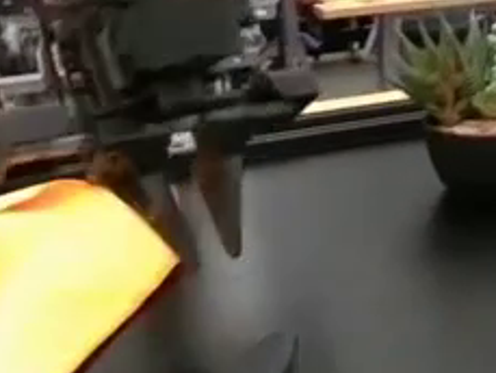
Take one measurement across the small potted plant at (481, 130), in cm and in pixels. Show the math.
True size: about 12.7 cm
Endpoints: (477, 193), (489, 26)
Size in pixels = sqrt((489 - 477)^2 + (193 - 26)^2) = 167 px
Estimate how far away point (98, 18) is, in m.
0.362
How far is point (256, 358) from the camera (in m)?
0.094
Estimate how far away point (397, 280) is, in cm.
41.5
